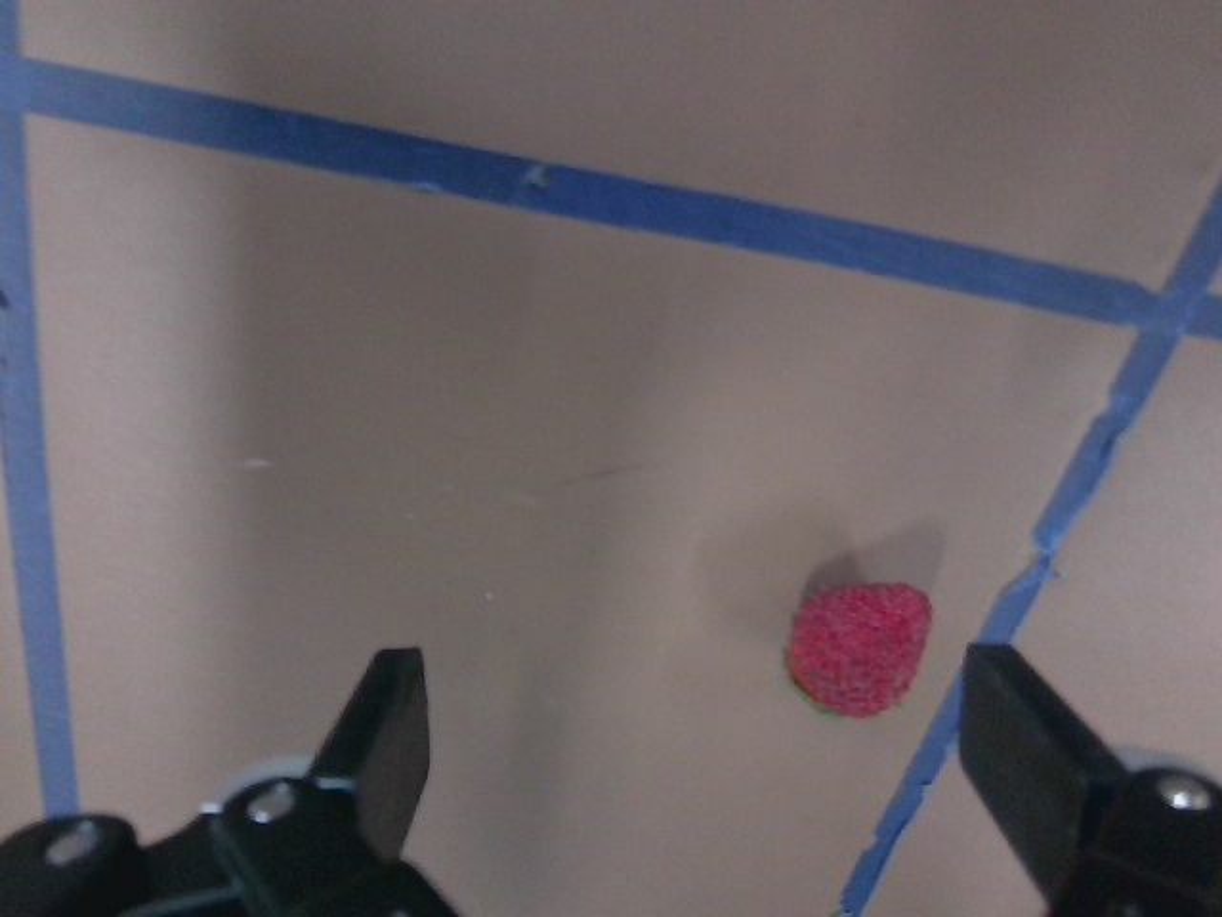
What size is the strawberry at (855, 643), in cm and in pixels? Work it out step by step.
Physical size ~ 3.1 cm
Opposite edges: (835, 712), (873, 585)
Apparent size = sqrt((873 - 835)**2 + (712 - 585)**2) = 133 px
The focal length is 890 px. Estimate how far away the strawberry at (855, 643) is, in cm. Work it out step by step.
Depth = focal length * physical size / apparent size = 890 * 3.1 / 133 = 20.7 cm
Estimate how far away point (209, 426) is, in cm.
19.6
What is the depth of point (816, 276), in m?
0.184
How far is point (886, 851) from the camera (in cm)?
27.3
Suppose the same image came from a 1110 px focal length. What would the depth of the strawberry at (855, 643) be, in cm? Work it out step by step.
Depth = focal length * physical size / apparent size = 1110 * 3.1 / 133 = 25.9 cm
